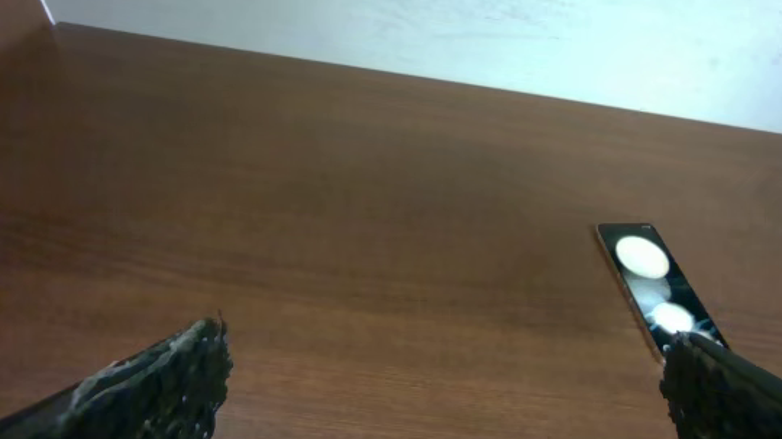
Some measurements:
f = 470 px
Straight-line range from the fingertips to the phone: 40.9 cm.
